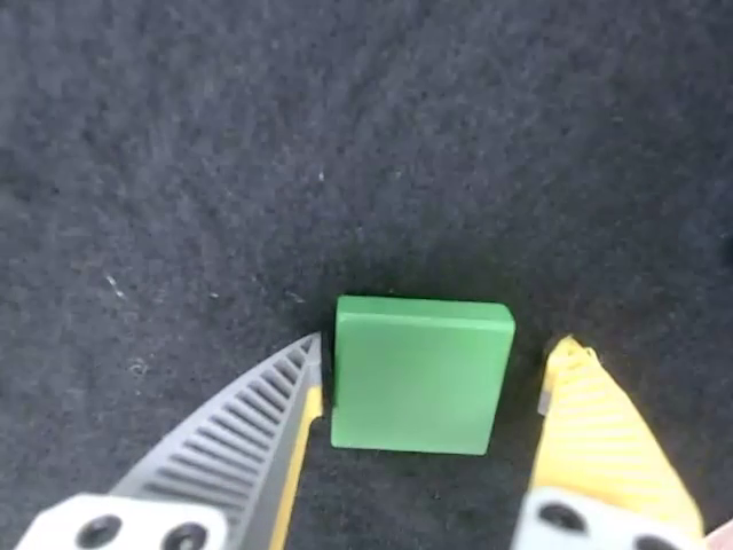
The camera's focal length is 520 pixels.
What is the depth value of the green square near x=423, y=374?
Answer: 4.5 inches
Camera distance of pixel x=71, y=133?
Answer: 3.9 inches
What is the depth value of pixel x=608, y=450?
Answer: 3.5 inches
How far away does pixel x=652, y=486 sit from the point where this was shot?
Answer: 3.2 inches
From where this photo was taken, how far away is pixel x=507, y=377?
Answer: 5.0 inches
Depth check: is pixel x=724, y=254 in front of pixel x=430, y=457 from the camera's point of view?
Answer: yes
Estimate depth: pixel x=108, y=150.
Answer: 4.0 inches
